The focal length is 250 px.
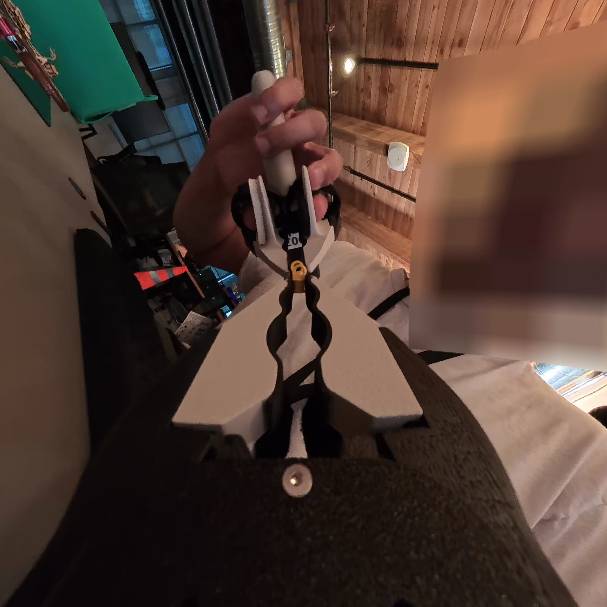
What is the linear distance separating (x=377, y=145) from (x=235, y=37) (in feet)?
10.739

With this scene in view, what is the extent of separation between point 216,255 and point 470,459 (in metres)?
0.433

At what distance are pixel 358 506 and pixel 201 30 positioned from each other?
6366 millimetres

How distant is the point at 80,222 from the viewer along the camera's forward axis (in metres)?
0.326

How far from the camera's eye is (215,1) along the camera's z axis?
3.757 meters

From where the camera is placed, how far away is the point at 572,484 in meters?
0.218

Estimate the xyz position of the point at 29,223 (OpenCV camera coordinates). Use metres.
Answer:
(-0.222, -0.065, 0.206)

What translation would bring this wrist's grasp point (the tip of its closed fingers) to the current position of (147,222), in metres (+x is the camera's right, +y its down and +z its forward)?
(-0.613, -0.306, 0.849)

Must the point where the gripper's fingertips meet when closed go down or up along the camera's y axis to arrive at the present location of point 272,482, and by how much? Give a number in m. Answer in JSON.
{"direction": "down", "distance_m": 0.049}

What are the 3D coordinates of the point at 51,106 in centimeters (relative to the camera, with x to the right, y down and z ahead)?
(-60.8, -47.4, 61.4)

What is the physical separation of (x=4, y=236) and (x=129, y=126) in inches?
260.51

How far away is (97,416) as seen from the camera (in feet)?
0.476

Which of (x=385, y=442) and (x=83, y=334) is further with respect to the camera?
(x=83, y=334)

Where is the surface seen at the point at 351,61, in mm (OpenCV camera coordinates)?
(513, -2570, 2708)

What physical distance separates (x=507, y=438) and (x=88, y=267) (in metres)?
0.420

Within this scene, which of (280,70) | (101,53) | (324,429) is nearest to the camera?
(324,429)

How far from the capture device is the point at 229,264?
17.82 inches

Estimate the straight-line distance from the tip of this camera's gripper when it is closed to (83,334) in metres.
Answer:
0.166

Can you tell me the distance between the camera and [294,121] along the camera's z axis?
0.618 ft

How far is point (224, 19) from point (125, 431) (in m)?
5.933

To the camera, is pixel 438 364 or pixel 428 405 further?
pixel 438 364

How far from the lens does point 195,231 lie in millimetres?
377

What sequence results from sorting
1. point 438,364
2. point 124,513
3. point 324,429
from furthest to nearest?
point 438,364 → point 324,429 → point 124,513

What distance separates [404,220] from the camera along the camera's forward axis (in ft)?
11.292

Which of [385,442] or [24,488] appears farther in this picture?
[24,488]

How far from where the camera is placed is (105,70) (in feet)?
2.975

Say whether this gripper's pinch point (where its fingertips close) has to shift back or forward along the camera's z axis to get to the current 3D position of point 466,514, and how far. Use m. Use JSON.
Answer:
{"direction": "back", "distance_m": 0.107}
